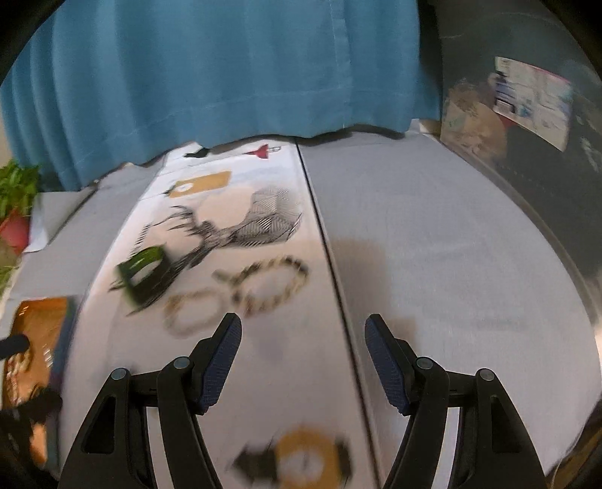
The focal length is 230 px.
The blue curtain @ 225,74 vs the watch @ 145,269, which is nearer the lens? The watch.
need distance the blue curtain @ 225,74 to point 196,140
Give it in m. Close to 0.166 m.
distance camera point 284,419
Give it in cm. Maybe 12.7 cm.
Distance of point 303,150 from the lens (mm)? Its depth is about 415 mm.
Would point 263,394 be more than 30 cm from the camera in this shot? no
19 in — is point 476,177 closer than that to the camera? yes
